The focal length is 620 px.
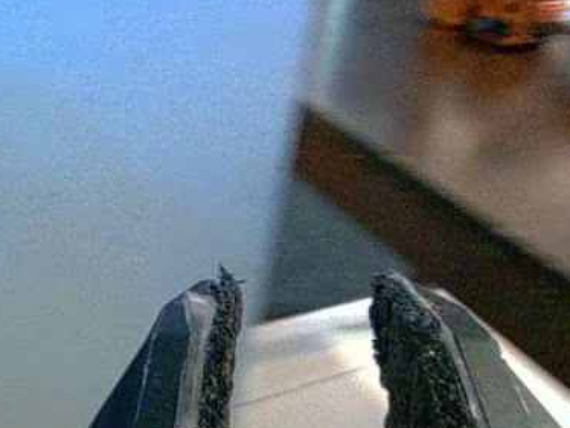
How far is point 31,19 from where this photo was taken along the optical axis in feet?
0.941

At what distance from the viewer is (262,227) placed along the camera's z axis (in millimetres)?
422

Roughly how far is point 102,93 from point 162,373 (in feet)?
0.880

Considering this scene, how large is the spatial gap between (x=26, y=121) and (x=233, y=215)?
0.146 m

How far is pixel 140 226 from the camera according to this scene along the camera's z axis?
0.368 m

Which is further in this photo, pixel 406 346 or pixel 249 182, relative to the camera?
pixel 249 182

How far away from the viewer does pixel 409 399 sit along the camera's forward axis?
8.7 cm

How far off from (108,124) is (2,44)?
67mm

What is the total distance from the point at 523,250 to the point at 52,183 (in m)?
0.258

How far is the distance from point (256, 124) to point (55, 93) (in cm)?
12.4

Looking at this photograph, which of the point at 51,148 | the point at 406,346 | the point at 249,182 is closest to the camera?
the point at 406,346

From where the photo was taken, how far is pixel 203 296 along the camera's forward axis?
0.096 meters

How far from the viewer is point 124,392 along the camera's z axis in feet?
0.248

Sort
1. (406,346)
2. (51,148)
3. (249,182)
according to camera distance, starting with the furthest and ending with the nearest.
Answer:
(249,182) → (51,148) → (406,346)

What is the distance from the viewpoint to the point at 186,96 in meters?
0.346

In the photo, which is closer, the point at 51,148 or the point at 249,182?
the point at 51,148

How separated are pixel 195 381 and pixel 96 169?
0.908 ft

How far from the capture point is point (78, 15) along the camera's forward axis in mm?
297

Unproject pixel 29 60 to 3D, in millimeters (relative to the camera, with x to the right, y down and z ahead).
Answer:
(-124, -75, 294)

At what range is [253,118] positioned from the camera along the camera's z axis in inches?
14.91

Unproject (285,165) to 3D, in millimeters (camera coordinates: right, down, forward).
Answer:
(0, -32, 411)

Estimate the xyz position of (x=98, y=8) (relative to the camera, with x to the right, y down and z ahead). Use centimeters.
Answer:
(-9.2, -10.2, 30.1)
